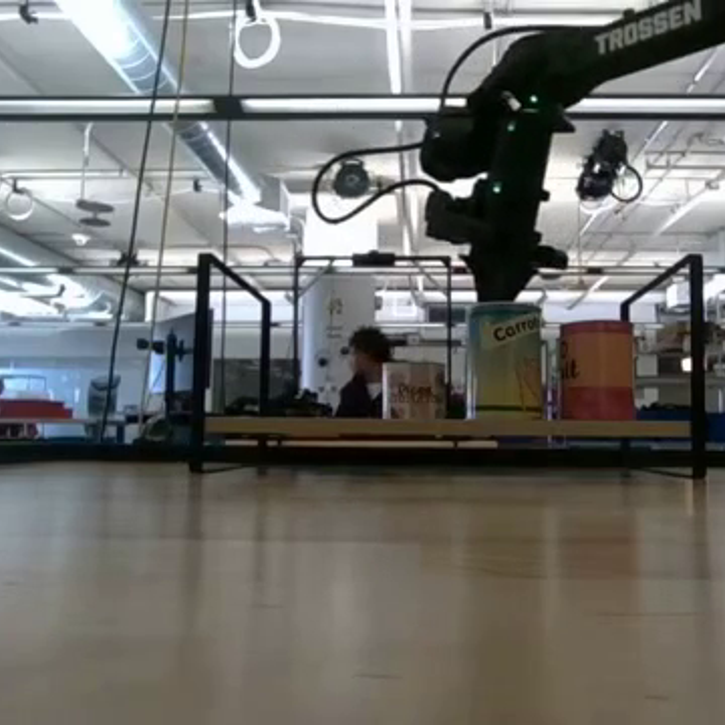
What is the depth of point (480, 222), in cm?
57.7
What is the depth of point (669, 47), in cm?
57.0
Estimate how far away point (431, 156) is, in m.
0.684
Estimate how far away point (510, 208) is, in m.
0.627
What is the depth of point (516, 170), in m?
0.624
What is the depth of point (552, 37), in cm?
60.8
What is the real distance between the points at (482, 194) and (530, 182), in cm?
5.0
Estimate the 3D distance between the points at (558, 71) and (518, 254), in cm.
17.2
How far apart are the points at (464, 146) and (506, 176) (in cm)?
6.2
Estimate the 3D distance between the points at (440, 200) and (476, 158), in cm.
6.0
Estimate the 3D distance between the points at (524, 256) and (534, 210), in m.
0.054
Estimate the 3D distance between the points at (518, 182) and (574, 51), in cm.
12.6
